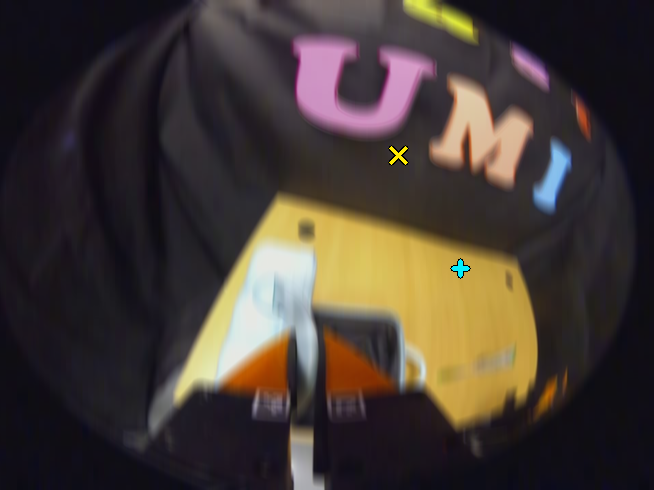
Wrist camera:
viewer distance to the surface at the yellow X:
20.7 inches.
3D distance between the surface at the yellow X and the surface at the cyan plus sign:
18.7 inches.
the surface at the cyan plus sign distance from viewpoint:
26.0 inches.
